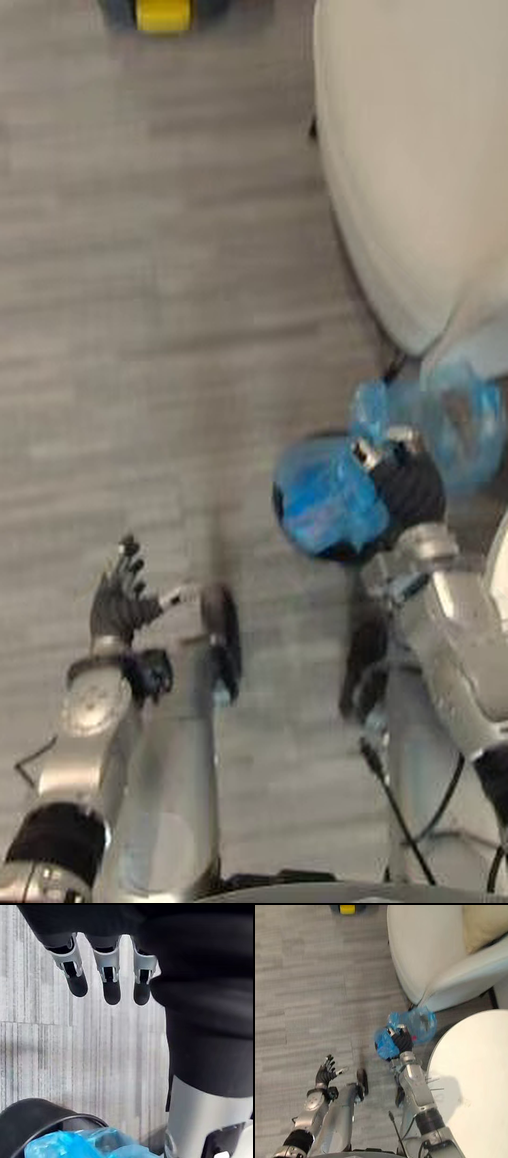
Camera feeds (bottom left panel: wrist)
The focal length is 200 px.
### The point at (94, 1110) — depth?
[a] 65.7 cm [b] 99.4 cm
[a] 65.7 cm

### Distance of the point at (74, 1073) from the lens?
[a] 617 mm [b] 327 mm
[a] 617 mm

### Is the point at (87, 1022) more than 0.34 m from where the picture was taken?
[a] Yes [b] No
[a] Yes

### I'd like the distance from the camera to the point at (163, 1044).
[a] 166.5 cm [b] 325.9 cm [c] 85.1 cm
[c] 85.1 cm

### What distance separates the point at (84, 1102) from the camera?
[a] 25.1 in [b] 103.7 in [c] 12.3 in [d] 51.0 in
[a] 25.1 in

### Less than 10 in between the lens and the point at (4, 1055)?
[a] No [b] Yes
[a] No

